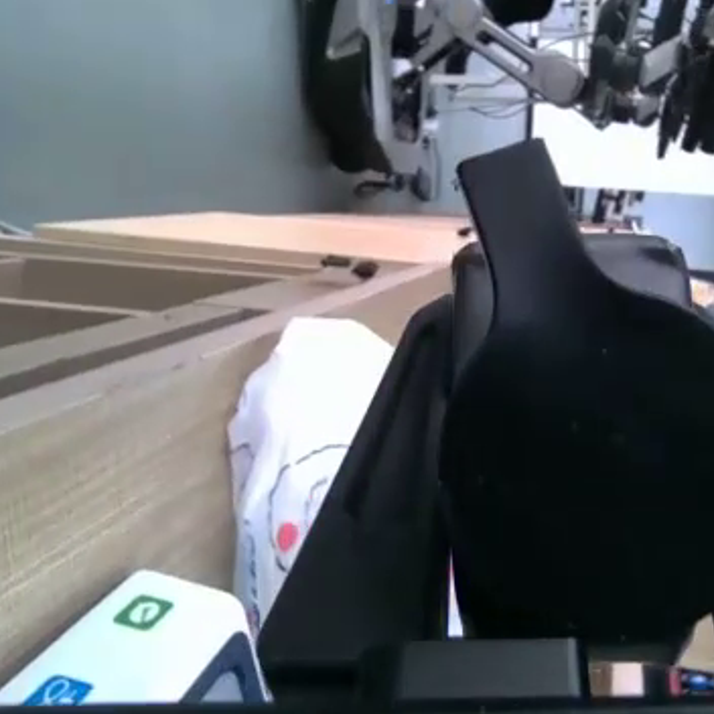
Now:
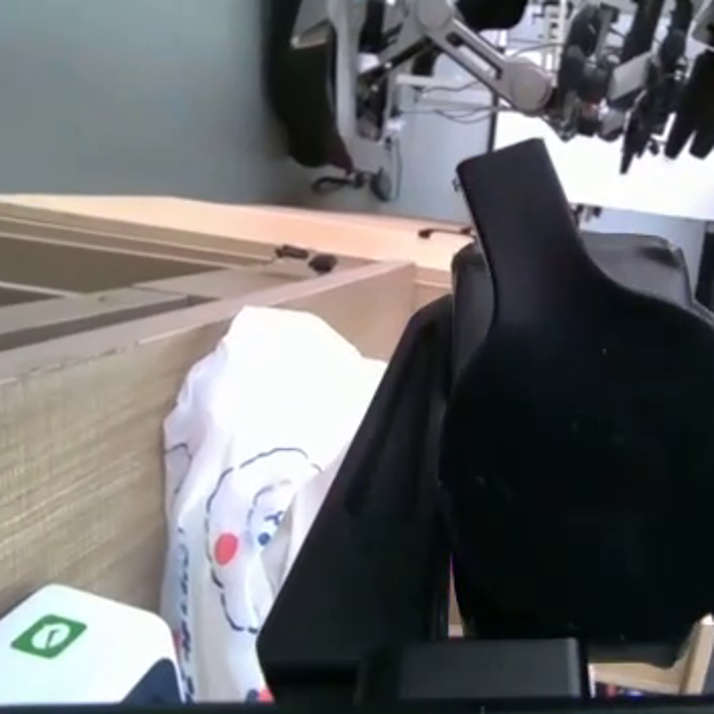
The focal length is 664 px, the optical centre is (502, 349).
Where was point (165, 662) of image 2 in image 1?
[240, 634]
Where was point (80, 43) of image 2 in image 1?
[132, 74]
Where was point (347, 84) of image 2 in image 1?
[383, 89]
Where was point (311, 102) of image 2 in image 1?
[349, 110]
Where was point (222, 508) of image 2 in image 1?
[282, 500]
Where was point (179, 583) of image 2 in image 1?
[248, 569]
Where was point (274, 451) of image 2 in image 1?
[325, 448]
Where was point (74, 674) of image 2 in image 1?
[164, 643]
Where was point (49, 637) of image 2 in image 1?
[143, 614]
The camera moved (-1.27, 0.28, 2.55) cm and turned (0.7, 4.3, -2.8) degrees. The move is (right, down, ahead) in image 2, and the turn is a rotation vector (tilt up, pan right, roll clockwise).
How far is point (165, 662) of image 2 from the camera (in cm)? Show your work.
Same point in image 1: (240, 634)
Lens distortion: small
Without the rotation = (240, 634) rotated by (-0.7, -4.3, 2.8) degrees = (164, 639)
Shift in y = 639 − 662 = -23 px
Pixels from centre = 639 − 349 = 290 px
Depth = (focal length × move down − pixels from centre × move ahead) ÷ shift = (664 × 0.28 − 290 × 2.55) ÷ (-23) = (185.92 − 739.5) ÷ (-23) = -553.58 ÷ (-23) = 24.1 cm
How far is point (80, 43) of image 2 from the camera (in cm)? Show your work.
Same point in image 1: (132, 74)
Lens distortion: small
Without the rotation = (132, 74) rotated by (-0.7, -4.3, 2.8) degrees = (81, 52)
Shift in y = 52 − 43 = 9 px, too small to triangulate
Estimated depth ≈ 112.2 cm
